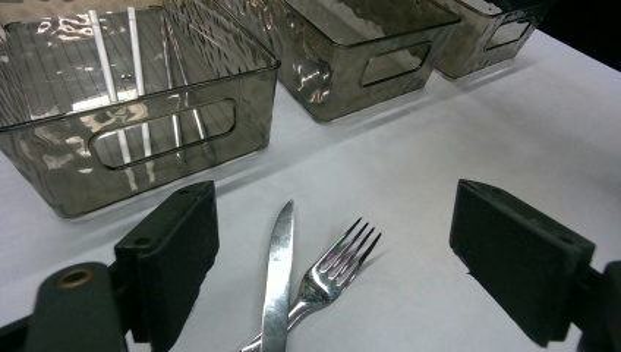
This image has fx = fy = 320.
depth reading for the spot at pixel 169,25 (cm)	34.5
greater camera distance (the spot at pixel 618,203, the spot at pixel 183,286)	spot at pixel 618,203
estimated depth of the spot at pixel 432,157 (cm)	28.3
